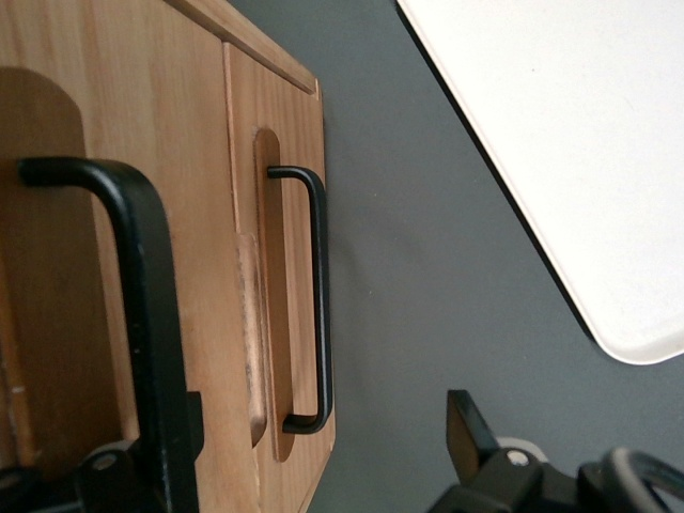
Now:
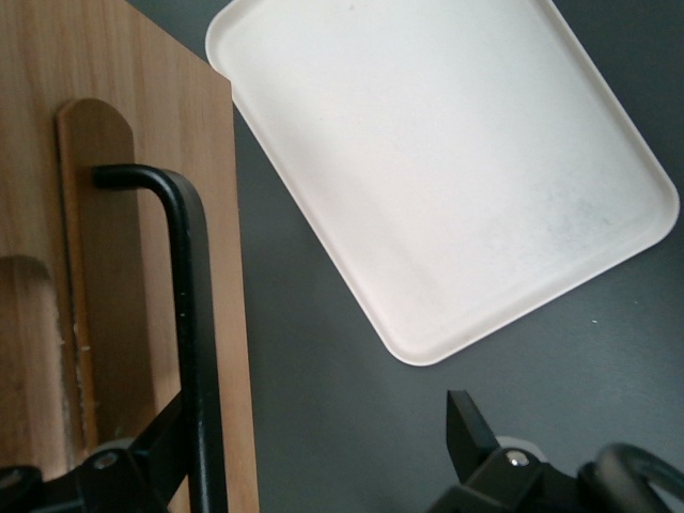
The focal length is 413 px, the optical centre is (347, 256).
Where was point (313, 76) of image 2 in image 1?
[527, 11]
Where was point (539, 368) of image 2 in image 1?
out of view
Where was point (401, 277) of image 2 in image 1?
[618, 261]
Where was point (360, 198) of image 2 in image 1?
[576, 165]
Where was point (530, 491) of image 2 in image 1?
on the gripper
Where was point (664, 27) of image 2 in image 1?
out of view
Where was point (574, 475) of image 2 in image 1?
on the gripper
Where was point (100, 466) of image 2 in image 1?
on the gripper
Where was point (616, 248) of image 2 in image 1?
out of view
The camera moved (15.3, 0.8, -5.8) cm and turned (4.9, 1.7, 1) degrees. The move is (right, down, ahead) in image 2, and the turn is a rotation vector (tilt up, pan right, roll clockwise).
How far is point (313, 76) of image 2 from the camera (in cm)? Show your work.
In image 1: (527, 11)
Lens distortion: small
With the camera's turn undone = (527, 11) rotated by (-4.9, -1.7, -1) degrees = (501, 56)
Parallax in x = 501 - 313 = 188 px
Pixels from centre = 501 - 347 = 154 px
Depth = (focal length × move right - pixels from centre × move ahead) / parallax = (413 × 15.3 - 154 × (-5.8)) / 188 = (6318.9 - (-893.2)) / 188 = 7212.1 / 188 = 38.4 cm
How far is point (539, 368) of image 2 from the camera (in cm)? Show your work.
In image 1: out of view, so can't triangulate
Depth by eye ≈ 36.6 cm
